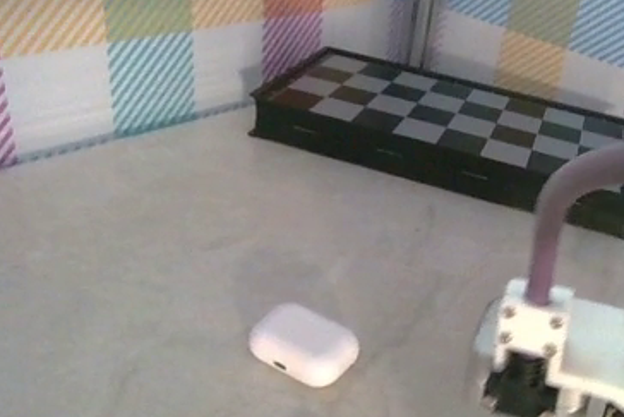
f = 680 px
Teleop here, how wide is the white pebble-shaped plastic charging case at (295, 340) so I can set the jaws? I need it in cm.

A grasp on the white pebble-shaped plastic charging case at (295, 340) requires a jaw opening of about 3.8 centimeters.

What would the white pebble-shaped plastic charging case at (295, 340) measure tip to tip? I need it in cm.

Along its longest axis, the white pebble-shaped plastic charging case at (295, 340) measures 5.7 centimeters.

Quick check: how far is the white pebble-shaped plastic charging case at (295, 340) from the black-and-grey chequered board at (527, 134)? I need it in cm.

A string stretched from the white pebble-shaped plastic charging case at (295, 340) to the black-and-grey chequered board at (527, 134) would measure 34.2 centimeters.

